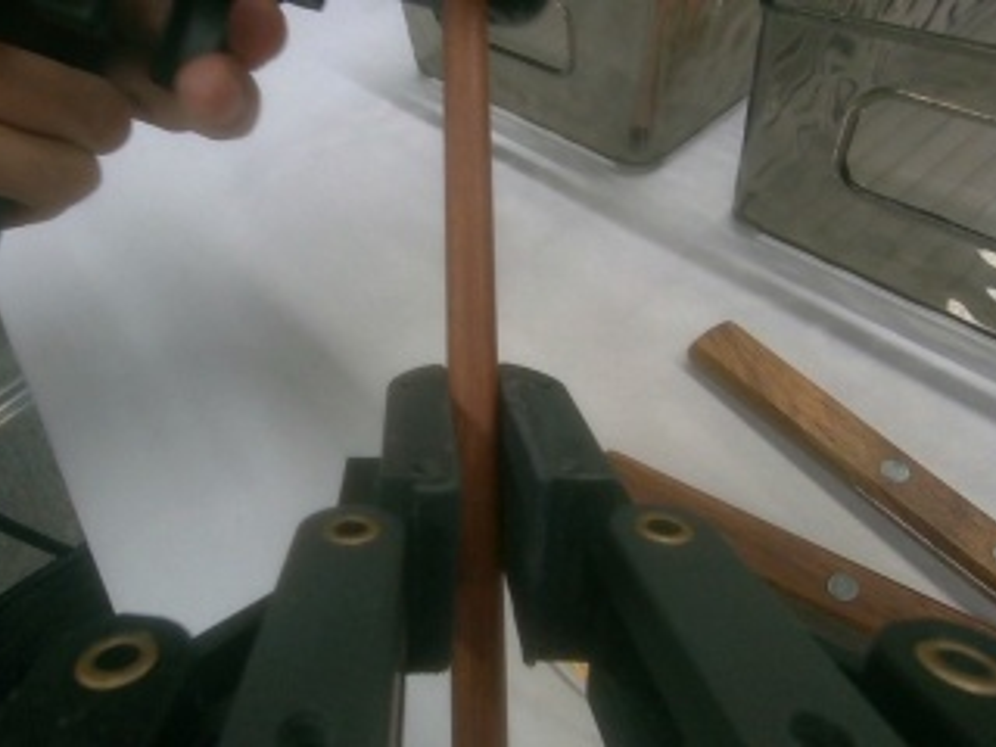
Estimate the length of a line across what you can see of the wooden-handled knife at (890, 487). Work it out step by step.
Physical size ~ 1.3 cm
Opposite edges: (878, 503), (911, 462)
Size in the image = sqrt((911 - 878)**2 + (503 - 462)**2) = 53 px
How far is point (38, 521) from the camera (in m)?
1.063
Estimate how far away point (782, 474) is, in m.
0.179
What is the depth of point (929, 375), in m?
0.186
